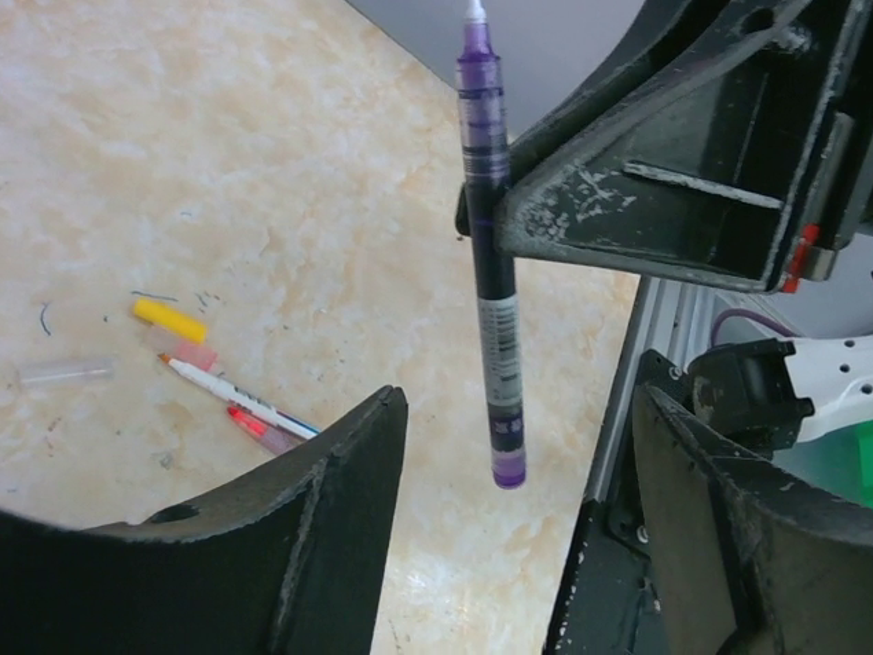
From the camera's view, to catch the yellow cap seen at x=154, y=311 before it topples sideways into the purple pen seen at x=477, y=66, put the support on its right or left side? right
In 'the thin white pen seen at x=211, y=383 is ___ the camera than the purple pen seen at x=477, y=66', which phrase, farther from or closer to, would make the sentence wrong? closer to
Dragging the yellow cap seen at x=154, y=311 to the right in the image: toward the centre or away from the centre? toward the centre
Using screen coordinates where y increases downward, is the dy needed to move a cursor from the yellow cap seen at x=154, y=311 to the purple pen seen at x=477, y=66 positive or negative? negative
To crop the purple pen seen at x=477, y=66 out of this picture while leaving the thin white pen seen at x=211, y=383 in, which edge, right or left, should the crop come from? right
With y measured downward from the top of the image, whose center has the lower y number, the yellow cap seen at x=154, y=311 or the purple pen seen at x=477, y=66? the purple pen
